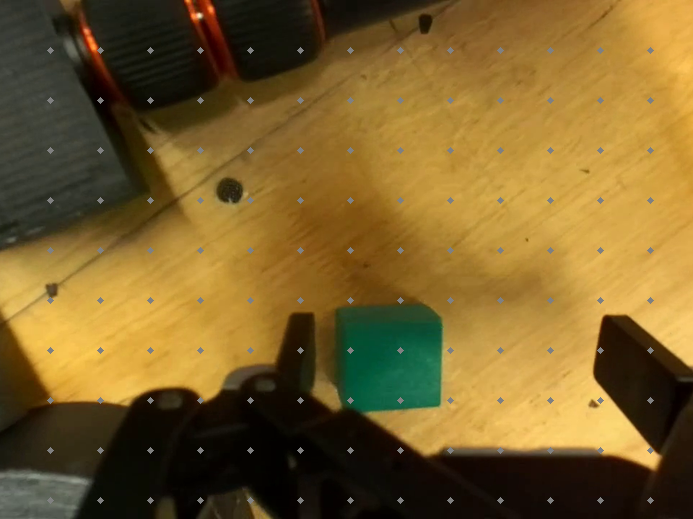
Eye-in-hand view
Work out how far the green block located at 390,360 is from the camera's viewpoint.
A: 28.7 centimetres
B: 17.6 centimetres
B
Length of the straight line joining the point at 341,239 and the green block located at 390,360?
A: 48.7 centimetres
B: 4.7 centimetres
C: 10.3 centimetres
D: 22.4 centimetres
B
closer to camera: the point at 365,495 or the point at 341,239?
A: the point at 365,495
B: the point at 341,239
A
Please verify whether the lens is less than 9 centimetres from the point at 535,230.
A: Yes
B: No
B
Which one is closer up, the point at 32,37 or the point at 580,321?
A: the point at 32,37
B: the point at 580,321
A
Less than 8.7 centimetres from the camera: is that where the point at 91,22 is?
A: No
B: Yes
A
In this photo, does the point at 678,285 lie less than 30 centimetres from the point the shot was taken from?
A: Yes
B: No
A
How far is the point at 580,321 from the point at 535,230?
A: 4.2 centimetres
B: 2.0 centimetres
A
